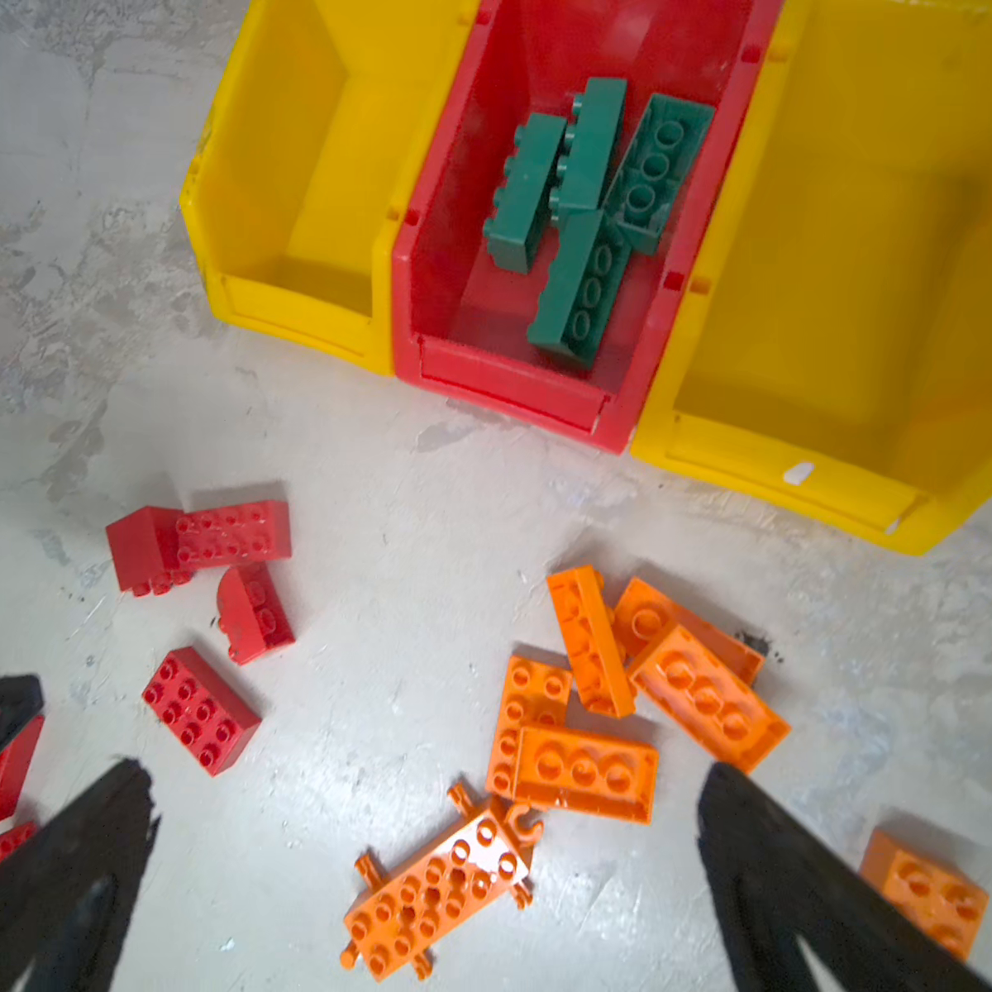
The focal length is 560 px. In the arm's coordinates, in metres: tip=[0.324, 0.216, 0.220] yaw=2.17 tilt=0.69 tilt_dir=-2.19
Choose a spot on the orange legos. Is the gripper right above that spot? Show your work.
Orange legos: at (581, 765)
Going straight down, the gripper lands at: (528, 665)
Offset right in the image ≈ 0.024 m
Offset up in the image ≈ -0.043 m
Image right, in the arm's axes = (cos(yaw), sin(yaw)) = (cos(2.17), sin(2.17)) = (-0.564, 0.826)
Image up, in the arm's axes = (-sin(yaw), cos(yaw)) = (-0.826, -0.564)
Move = offset right × image right + offset up × image up = 0.024 × (-0.564, 0.826) + (-0.043) × (-0.826, -0.564) = (0.022, 0.044) m
Target = tip + move = (0.324, 0.216) + (0.022, 0.044) = (0.346, 0.260) m
Distance to move = √(0.022² + 0.044²) = 0.049 m
Lined up (within 0.02 m)? 0.049 ≥ 0.02, so no
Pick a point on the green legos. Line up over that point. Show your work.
Green legos: at (577, 197)
Going straight down, the gripper lands at: (528, 665)
Offset right in the image ≈ 0.036 m
Offset up in the image ≈ 0.208 m
Image right, in the arm's axes = (cos(yaw), sin(yaw)) = (cos(2.17), sin(2.17)) = (-0.564, 0.826)
Image up, in the arm's axes = (-sin(yaw), cos(yaw)) = (-0.826, -0.564)
Move = offset right × image right + offset up × image up = 0.036 × (-0.564, 0.826) + 0.208 × (-0.826, -0.564) = (-0.192, -0.088) m
Target = tip + move = (0.324, 0.216) + (-0.192, -0.088) = (0.132, 0.128) m
Distance to move = √((-0.192)² + (-0.088)²) = 0.211 m
Lined up before the move (within 0.02 m)? 0.211 ≥ 0.02, so no
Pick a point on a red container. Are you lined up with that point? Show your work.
Red container: at (498, 379)
Going straight down, the gripper lands at: (528, 665)
Offset right in the image ≈ -0.004 m
Offset up in the image ≈ 0.127 m
Image right, in the arm's axes = (cos(yaw), sin(yaw)) = (cos(2.17), sin(2.17)) = (-0.564, 0.826)
Image up, in the arm's axes = (-sin(yaw), cos(yaw)) = (-0.826, -0.564)
Move = offset right × image right + offset up × image up = -0.004 × (-0.564, 0.826) + 0.127 × (-0.826, -0.564) = (-0.103, -0.075) m
Target = tip + move = (0.324, 0.216) + (-0.103, -0.075) = (0.221, 0.141) m
Distance to move = √((-0.103)² + (-0.075)²) = 0.127 m
Lined up (within 0.02 m)? 0.127 ≥ 0.02, so no
